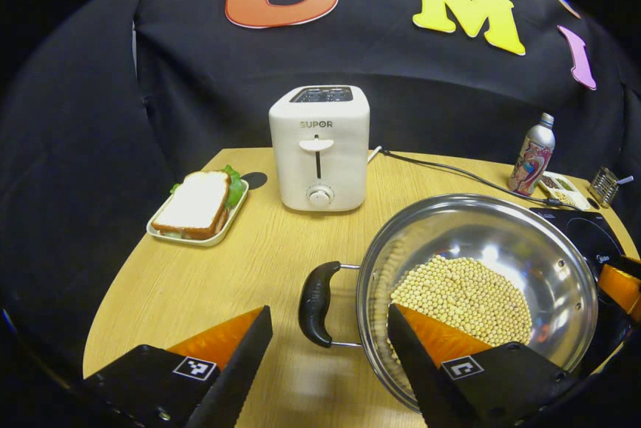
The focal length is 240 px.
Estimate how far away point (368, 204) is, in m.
0.338
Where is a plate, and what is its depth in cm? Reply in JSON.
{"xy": [154, 232], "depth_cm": 25.5}
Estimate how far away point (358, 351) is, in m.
0.179
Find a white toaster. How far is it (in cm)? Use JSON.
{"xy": [318, 116], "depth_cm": 22.5}
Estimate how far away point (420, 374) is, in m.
0.083
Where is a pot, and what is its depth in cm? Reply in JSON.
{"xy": [459, 225], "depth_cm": 23.4}
